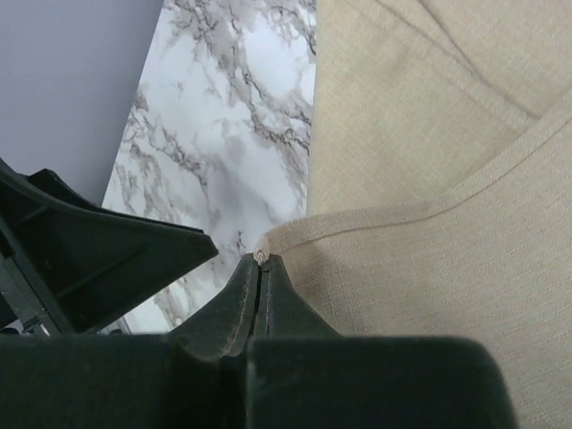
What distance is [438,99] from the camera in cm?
21.4

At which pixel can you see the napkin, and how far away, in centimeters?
[445,167], 21.3 centimeters

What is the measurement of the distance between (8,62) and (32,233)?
1.076 feet

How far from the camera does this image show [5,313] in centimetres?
21.1

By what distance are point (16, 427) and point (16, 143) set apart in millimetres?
542

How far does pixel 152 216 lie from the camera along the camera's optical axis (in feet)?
1.444

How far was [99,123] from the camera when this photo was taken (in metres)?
0.513

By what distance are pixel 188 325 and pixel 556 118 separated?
179 millimetres

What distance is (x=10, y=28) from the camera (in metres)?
0.399

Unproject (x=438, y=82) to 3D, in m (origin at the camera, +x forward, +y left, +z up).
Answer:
(0.214, -0.080, 0.069)

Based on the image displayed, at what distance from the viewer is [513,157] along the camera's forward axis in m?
0.188

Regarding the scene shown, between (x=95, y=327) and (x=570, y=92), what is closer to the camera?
(x=570, y=92)

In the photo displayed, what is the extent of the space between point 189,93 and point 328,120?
19.4 cm

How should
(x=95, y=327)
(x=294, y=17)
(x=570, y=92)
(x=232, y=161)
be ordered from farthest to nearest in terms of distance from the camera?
(x=232, y=161)
(x=294, y=17)
(x=95, y=327)
(x=570, y=92)

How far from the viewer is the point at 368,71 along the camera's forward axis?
23.3cm

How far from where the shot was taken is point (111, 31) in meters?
0.451

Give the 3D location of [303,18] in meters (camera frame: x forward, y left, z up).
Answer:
(0.290, -0.012, 0.140)

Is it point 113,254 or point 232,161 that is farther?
point 232,161
